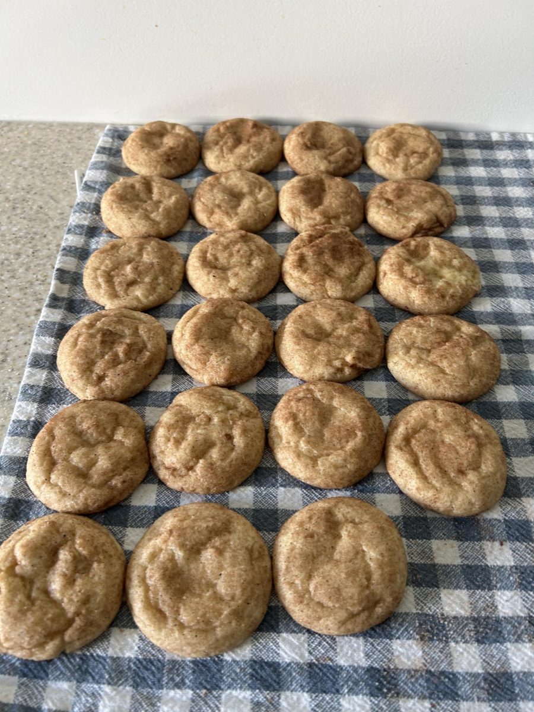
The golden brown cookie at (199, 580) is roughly 7.2 cm across.
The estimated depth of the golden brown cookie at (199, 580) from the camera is 41.5 cm.
